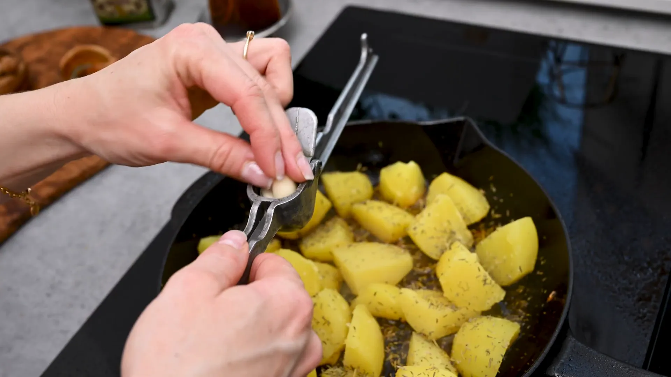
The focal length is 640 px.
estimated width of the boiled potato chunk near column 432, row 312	0.026 meters.
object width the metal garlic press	0.035 meters.
